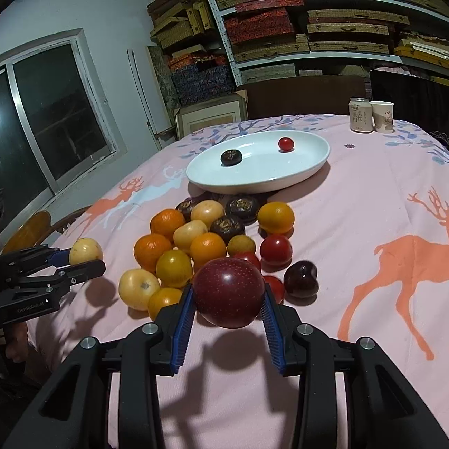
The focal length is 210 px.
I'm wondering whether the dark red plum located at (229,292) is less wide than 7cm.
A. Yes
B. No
A
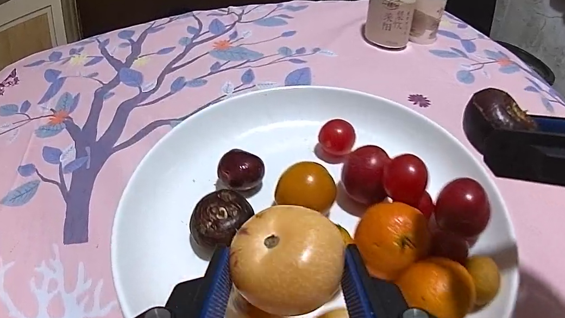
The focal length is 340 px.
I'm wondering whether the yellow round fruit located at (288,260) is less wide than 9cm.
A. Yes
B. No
A
